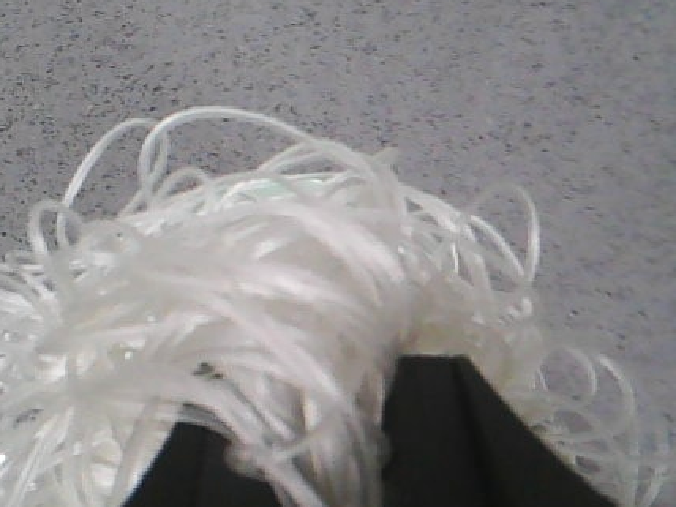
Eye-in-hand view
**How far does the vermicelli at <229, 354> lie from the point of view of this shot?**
10.8 cm

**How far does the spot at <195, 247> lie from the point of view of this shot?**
13.1 cm

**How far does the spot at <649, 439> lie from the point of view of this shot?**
34.9 cm

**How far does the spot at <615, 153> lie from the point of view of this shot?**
41.2 cm

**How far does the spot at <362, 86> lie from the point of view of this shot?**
43.0 cm

